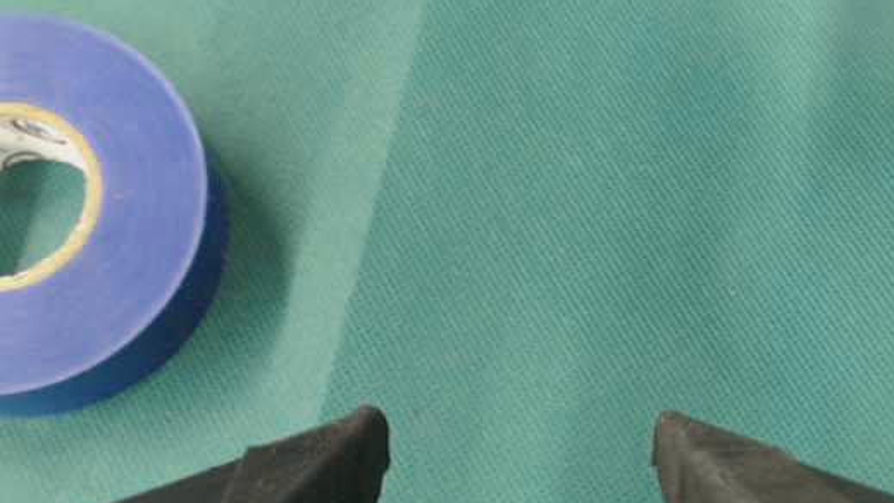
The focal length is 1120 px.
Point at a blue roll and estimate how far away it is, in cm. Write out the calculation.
Location: (109, 305)
Endpoints: (113, 38), (113, 391)
Apparent span = 391 - 38 = 353 px
True span ≈ 6.7 cm
Depth = focal length * true span / apparent span = 1120 * 6.7 / 353 = 21.3 cm
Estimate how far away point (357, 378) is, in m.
0.22
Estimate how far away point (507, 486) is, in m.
0.21
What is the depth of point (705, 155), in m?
0.23
